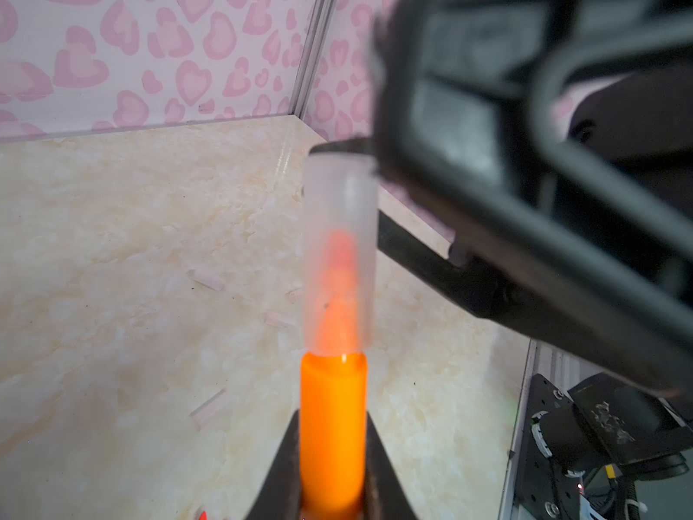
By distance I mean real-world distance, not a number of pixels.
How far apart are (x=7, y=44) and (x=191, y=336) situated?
1.344 ft

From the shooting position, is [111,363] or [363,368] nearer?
[363,368]

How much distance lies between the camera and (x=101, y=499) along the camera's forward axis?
0.200m

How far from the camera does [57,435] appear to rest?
21.1cm

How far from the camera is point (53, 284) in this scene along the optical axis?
273mm

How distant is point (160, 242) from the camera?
0.353 metres

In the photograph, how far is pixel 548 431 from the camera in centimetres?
37.9

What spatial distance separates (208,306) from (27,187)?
25.8 centimetres

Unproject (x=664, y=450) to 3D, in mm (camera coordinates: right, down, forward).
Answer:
(284, 159, 279)

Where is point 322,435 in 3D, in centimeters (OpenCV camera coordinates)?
(-0.5, 3.4, 6.0)

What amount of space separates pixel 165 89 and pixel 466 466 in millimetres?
706

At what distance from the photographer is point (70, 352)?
0.246 m

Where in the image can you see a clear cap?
(340,251)

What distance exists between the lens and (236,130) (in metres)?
0.594

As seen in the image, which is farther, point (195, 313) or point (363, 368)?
point (195, 313)

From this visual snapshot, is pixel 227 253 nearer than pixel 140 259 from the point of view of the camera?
No

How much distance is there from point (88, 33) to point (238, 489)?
0.564 metres

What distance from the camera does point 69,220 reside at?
321mm
